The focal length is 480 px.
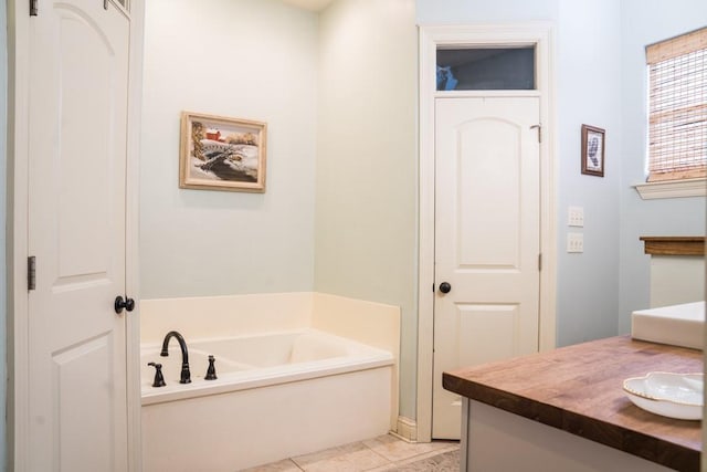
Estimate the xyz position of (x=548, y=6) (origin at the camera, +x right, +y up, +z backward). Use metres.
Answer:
(1.12, 1.32, -2.75)

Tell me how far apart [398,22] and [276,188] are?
55.5 inches

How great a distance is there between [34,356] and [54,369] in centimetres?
12

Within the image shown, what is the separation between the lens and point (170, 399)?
2.21 meters

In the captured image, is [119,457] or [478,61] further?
[478,61]

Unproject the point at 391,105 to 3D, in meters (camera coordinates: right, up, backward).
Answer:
(0.23, 0.80, -2.94)

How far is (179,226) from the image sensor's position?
3152 mm

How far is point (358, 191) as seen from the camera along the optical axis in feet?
10.5

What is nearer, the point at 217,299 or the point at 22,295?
the point at 22,295

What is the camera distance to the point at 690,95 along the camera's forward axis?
302 centimetres

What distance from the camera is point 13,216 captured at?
3.99ft

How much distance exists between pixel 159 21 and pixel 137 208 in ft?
5.91

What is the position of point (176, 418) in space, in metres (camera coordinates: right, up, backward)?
(-0.83, -0.85, -2.23)

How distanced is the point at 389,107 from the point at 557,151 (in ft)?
3.34

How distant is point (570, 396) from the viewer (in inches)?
33.5

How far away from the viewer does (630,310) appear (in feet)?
10.5

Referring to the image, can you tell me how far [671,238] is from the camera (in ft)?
6.44

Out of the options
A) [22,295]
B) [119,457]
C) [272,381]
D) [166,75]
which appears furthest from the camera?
[166,75]

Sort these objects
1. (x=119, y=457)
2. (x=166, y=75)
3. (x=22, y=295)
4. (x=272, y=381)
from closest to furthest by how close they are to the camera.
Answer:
(x=22, y=295), (x=119, y=457), (x=272, y=381), (x=166, y=75)

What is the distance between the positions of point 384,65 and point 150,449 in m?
2.46

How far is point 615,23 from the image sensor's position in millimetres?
3225

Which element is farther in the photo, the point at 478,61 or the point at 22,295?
the point at 478,61

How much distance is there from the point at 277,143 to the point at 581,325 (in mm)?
2382
